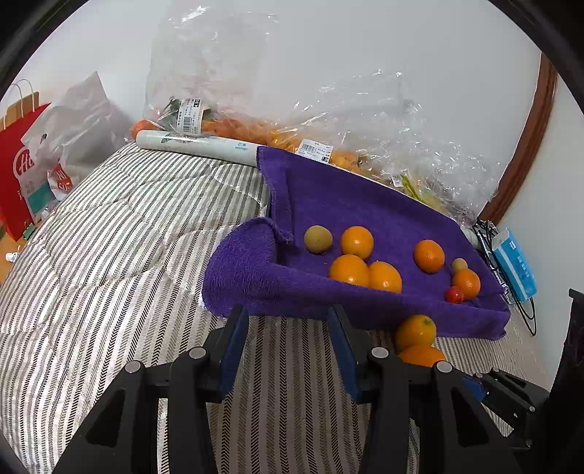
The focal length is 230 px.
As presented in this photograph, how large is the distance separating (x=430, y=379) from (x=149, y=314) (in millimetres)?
158

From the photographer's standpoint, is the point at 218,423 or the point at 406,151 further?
the point at 406,151

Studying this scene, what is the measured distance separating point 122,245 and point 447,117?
2.087ft

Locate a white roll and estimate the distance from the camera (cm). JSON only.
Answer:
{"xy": [197, 146], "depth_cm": 27.3}

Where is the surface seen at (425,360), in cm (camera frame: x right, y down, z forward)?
(9.1, 7.2, 11.6)

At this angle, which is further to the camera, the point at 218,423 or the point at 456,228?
the point at 456,228

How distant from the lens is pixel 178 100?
0.757 ft

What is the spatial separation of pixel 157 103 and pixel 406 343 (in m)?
0.41

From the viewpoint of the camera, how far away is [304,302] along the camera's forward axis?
14.3 cm

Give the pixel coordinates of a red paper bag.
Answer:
[18,160]

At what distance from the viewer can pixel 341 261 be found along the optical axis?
16.7cm

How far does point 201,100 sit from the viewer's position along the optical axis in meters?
0.23

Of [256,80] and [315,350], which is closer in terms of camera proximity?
[315,350]

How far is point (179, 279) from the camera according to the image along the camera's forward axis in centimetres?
15.0

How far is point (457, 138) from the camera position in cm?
38.5

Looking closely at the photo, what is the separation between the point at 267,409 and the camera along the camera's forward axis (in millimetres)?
106

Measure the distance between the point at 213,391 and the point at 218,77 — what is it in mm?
357

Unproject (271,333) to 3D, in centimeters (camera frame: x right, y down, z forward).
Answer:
(-1.1, 5.3, 14.2)

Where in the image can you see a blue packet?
(515, 266)

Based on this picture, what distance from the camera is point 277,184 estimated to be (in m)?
0.21
